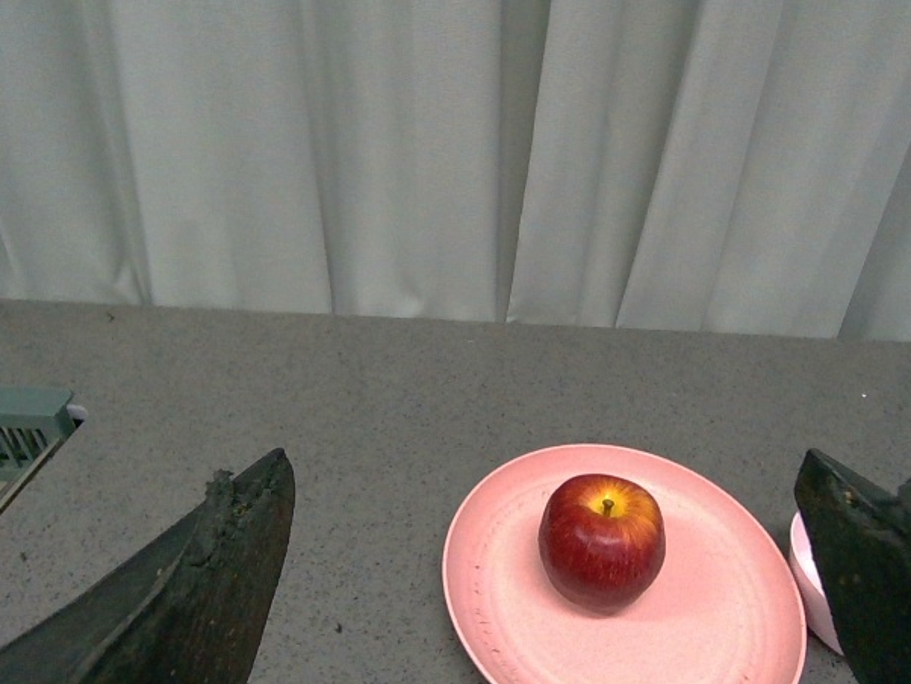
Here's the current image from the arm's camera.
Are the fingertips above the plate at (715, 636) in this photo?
Yes.
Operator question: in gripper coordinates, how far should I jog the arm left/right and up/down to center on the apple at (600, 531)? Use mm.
58 mm right; 197 mm down.
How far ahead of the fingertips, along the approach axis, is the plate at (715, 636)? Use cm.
16.1 cm.
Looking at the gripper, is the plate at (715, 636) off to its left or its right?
Right.
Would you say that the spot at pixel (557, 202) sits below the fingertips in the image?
No.
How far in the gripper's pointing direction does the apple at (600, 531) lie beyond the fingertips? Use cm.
17.6 cm.
